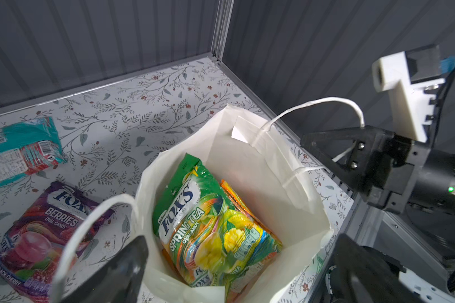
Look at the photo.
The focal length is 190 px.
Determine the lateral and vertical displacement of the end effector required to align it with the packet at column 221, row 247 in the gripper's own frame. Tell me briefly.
The gripper should go 2.3cm to the left and 13.2cm down.
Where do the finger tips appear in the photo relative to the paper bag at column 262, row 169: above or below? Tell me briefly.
The finger tips appear below the paper bag at column 262, row 169 in the photo.
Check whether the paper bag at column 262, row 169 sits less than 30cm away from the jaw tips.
yep
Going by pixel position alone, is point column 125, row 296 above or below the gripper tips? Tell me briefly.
Point column 125, row 296 appears below the gripper tips in the camera image.
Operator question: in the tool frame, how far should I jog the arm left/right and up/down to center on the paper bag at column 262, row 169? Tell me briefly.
You'd move 3.6cm to the right and 8.7cm down.
